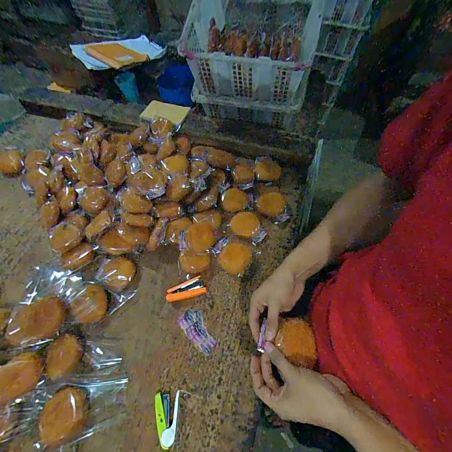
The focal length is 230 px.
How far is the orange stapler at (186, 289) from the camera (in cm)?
57.5
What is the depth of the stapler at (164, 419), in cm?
45.0
